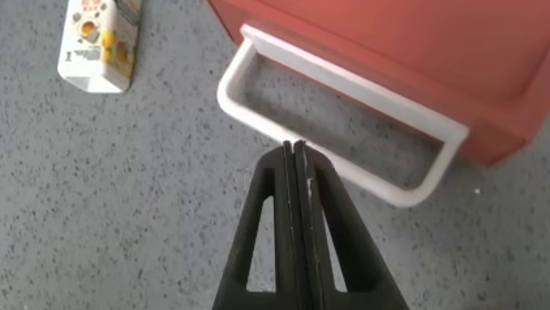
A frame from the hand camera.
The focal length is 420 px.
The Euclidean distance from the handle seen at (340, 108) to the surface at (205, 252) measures 14.2 centimetres.
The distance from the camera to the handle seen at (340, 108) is 30.7 centimetres.
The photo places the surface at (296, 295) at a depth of 7.9 centimetres.
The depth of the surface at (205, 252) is 30.4 centimetres.
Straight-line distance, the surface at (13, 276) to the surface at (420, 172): 32.4 centimetres.
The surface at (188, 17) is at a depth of 34.5 centimetres.
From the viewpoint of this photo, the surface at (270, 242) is 29.5 centimetres away.
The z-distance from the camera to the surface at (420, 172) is 28.8 centimetres.
